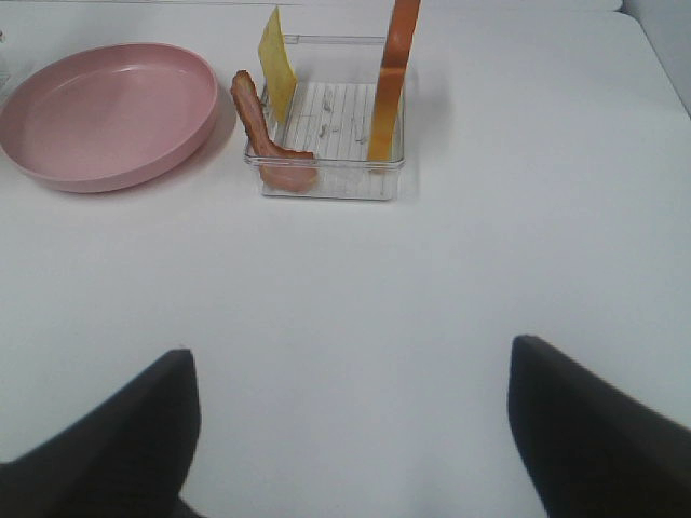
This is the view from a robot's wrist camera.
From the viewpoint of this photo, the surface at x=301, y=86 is 580 mm away.
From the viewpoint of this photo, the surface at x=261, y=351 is 383 mm away.
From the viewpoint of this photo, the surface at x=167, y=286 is 419 mm away.
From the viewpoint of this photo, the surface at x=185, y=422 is 109 mm away.
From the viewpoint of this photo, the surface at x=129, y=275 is 427 mm away.
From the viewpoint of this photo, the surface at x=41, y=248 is 445 mm away.
